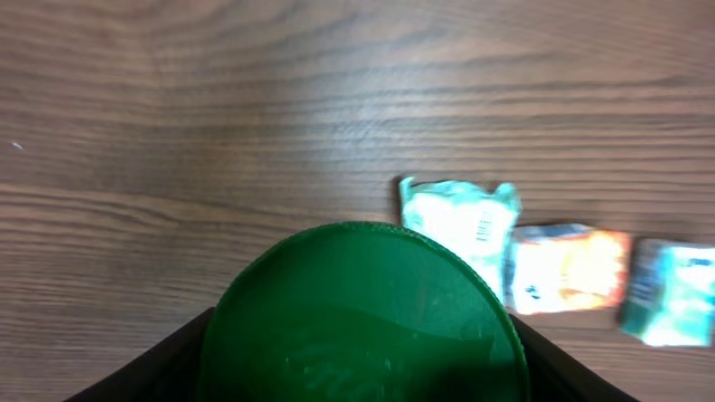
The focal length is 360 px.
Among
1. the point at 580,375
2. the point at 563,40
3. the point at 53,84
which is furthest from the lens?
the point at 563,40

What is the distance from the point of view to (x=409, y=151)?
230 mm

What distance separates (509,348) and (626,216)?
258mm

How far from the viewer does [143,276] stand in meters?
0.218

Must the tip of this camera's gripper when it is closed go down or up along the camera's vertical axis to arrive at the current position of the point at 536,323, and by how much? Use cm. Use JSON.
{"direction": "down", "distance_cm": 5.7}

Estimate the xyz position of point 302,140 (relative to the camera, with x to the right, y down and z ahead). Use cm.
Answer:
(-3.4, -3.7, 21.8)

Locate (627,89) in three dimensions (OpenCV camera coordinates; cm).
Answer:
(18.4, -7.7, 24.6)

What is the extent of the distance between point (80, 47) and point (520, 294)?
298 millimetres

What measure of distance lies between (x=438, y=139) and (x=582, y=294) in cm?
14.7

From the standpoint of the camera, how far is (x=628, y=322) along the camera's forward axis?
274 millimetres

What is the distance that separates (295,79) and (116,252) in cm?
14.7

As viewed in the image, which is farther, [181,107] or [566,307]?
[566,307]

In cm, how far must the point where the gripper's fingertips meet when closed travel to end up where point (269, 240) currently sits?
14.2

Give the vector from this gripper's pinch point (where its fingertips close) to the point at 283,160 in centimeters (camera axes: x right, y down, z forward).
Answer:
(-4.4, -5.9, 12.3)

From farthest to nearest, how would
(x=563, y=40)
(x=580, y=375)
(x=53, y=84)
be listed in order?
(x=563, y=40) > (x=53, y=84) > (x=580, y=375)

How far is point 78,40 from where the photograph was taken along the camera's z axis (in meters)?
0.190

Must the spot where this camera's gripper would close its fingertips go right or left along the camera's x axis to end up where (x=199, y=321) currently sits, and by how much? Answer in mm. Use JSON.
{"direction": "left", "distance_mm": 35}

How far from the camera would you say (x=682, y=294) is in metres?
0.250

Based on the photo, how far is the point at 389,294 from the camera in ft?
0.224

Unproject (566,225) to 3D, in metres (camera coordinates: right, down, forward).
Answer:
(0.145, 0.016, 0.251)

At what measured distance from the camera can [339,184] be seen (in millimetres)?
227

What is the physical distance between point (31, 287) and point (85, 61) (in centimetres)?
13.4

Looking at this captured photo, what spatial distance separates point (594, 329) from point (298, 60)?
0.293 m

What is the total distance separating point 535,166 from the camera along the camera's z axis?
246mm

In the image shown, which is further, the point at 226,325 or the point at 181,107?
the point at 181,107

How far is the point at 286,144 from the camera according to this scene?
21.7 cm
